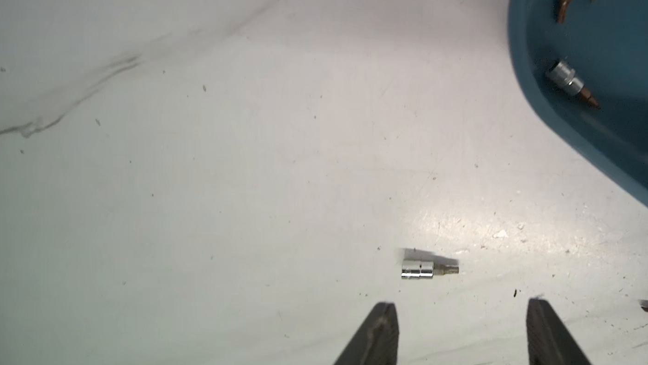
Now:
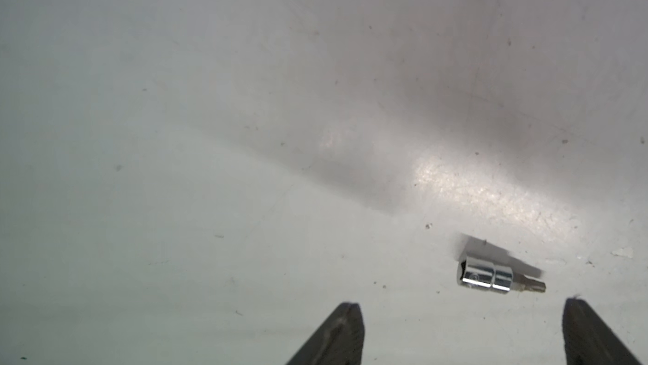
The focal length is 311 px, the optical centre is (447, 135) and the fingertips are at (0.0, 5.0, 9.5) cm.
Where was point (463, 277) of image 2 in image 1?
[402, 273]
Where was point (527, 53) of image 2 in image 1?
[396, 140]
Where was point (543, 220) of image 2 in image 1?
[443, 227]
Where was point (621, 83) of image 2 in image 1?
[449, 140]
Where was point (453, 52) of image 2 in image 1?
[360, 151]
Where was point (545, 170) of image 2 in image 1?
[431, 197]
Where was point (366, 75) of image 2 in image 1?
[321, 174]
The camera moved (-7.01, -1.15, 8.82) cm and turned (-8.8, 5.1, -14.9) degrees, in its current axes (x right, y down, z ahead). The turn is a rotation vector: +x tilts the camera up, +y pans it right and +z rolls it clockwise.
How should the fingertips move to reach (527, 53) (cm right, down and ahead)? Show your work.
Same point in image 1: (396, 140)
Lens distortion: small
With the camera's turn undone = (396, 140) rotated by (8.8, -5.1, 14.9) degrees = (373, 75)
Disparity in x = 373 - 527 = -154 px
Pixels from centre = 373 - 447 = -74 px
Depth = (focal length · move right - pixels from centre · move ahead) / disparity = (311 · (-7.01) - (-74) · 8.82) / (-154) = (-2180.11 - (-652.68)) / (-154) = -1527.43 / (-154) = 9.9 cm
Right of the camera = (x - centre x) · depth / focal length = (527 - 447) · 9.9 / 311 = 2.5 cm
Down from the camera = (y - centre y) · depth / focal length = (53 - 135) · 9.9 / 311 = -2.6 cm
Offset = (right, down, depth) - fingertips = (2.5, -2.6, 9.9) - (0.0, 5.0, 9.5) = (2.5, -7.6, 0.4) cm
Would closing now pinch that exact spot? no
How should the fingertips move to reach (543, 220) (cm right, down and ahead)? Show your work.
Same point in image 1: (443, 227)
Lens distortion: small
With the camera's turn undone = (443, 227) rotated by (8.8, -5.1, 14.9) degrees = (399, 170)
Disparity in x = 399 - 543 = -144 px
Pixels from centre = 399 - 447 = -48 px
Depth = (focal length · move right - pixels from centre · move ahead) / disparity = (311 · (-7.01) - (-48) · 8.82) / (-144) = (-2180.11 - (-423.36)) / (-144) = -1756.75 / (-144) = 12.2 cm
Right of the camera ≈ 3.8 cm
Down from the camera ≈ 3.1 cm
Offset = (right, down, depth) - fingertips = (3.8, 3.1, 12.2) - (0.0, 5.0, 9.5) = (3.8, -1.9, 2.7) cm
Would closing now pinch that exact spot? no
